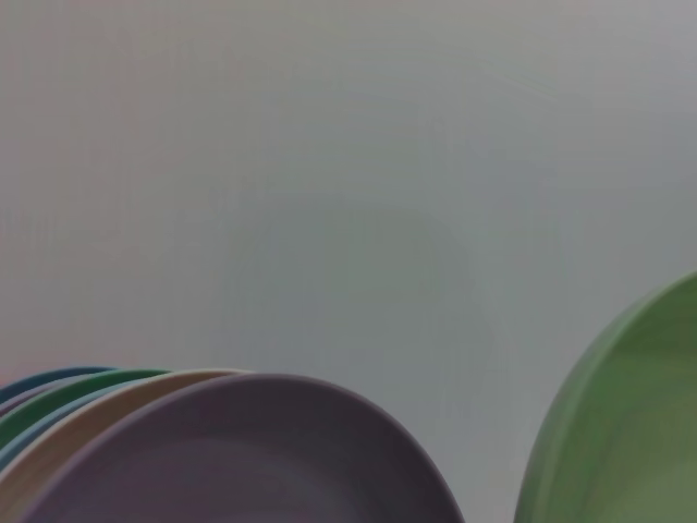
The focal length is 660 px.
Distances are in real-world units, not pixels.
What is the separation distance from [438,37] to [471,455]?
28.1cm

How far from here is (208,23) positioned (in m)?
0.45

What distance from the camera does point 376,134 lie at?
44.5 centimetres

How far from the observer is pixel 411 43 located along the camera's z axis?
1.496ft

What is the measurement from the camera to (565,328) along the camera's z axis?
44.1 cm

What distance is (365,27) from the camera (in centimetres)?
45.3

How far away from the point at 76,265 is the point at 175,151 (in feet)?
0.31

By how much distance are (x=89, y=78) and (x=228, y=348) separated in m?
0.20

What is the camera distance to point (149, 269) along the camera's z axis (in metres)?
0.42

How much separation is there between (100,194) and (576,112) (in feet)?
1.06

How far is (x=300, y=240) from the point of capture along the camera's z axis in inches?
16.92

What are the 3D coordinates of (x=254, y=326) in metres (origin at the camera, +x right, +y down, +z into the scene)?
(-0.055, 0.039, 0.420)

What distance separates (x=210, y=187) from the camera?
43.0cm

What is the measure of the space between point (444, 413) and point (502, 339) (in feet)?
0.20

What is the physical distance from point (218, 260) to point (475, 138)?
0.19 metres

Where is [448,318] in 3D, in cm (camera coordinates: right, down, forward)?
(7.0, 3.6, 43.4)

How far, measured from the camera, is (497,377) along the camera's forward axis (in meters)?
0.43

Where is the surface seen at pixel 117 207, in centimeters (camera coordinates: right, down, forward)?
(-14.3, -3.6, 42.7)
